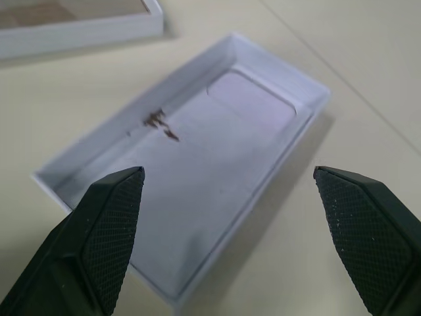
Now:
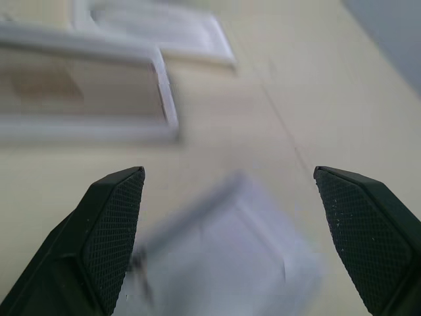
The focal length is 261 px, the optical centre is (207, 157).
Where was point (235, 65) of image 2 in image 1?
out of view
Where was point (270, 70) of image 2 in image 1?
out of view
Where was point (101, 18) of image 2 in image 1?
out of view
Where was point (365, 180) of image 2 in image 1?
on the gripper
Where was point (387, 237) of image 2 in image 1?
on the gripper
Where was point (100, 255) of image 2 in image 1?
on the gripper
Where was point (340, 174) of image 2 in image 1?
on the gripper
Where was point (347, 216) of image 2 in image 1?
on the gripper
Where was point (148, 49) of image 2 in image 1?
out of view
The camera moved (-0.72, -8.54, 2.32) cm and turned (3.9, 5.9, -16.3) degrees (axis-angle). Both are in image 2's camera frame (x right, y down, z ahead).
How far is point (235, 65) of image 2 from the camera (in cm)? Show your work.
In image 1: out of view, so can't triangulate
Depth by eye ≈ 34.0 cm
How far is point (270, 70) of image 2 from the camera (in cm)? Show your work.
In image 1: out of view, so can't triangulate
Depth by eye ≈ 36.6 cm
